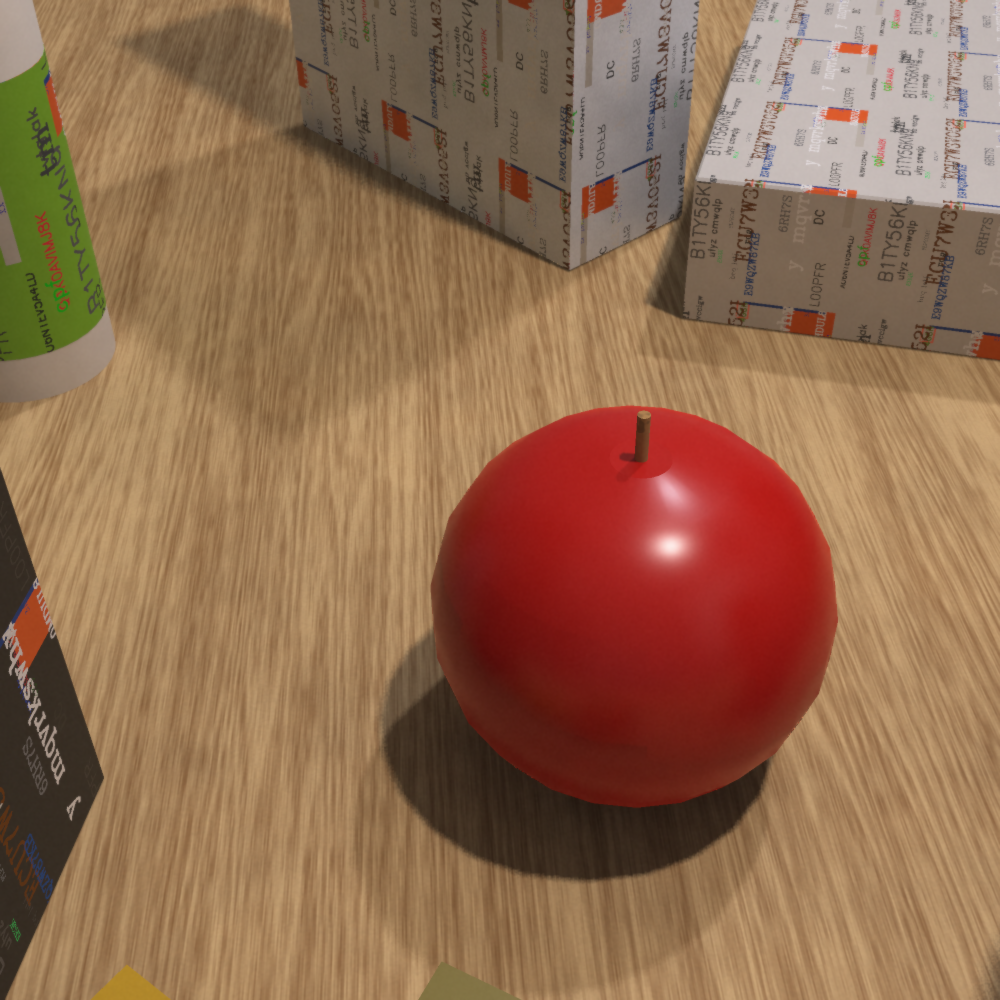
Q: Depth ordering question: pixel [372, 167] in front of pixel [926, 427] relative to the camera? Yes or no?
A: no
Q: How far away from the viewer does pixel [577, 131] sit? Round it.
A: 41 cm
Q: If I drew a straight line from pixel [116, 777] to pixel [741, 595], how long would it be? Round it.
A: 14 cm
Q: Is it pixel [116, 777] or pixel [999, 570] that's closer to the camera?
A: pixel [116, 777]
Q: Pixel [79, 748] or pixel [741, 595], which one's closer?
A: pixel [741, 595]
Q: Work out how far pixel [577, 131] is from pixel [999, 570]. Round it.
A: 19 cm
